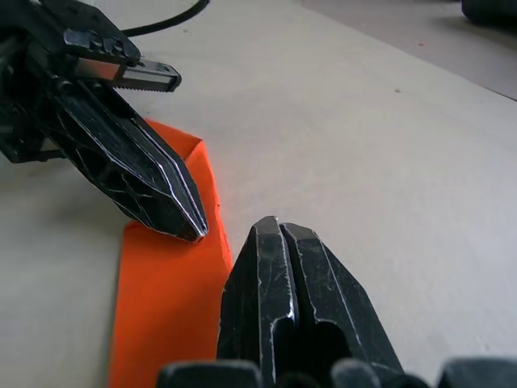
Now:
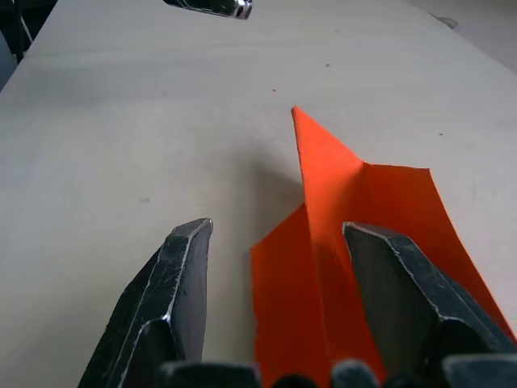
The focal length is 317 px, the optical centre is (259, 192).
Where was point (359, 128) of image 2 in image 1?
[241, 77]
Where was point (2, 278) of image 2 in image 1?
out of view
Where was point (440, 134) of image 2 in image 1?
[308, 72]
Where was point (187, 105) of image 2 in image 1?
hidden
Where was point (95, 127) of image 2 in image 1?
out of view
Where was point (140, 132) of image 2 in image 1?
hidden
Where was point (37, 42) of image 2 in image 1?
out of view
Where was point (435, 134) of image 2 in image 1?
[305, 72]
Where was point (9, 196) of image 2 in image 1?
out of view
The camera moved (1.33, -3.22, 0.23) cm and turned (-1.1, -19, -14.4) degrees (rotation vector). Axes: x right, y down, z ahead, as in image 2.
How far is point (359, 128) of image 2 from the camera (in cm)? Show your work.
Same point in image 1: (241, 77)
Lens distortion: small
Corrected for the turn = (241, 77) rotated by (1.1, 19, 14.4) degrees = (380, 77)
Disparity in y = 77 − 128 = -51 px
Pixels from centre = 77 − 192 = -115 px
Depth = (focal length × move down − pixels from centre × move ahead) / disparity = (317 × (-3.22) − (-115) × 0.23) / (-51) = (-1020.74 − (-26.45)) / (-51) = -994.29 / (-51) = 19.5 cm
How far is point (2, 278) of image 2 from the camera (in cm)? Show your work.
Same point in image 1: out of view, so can't triangulate
Depth ≈ 13.0 cm
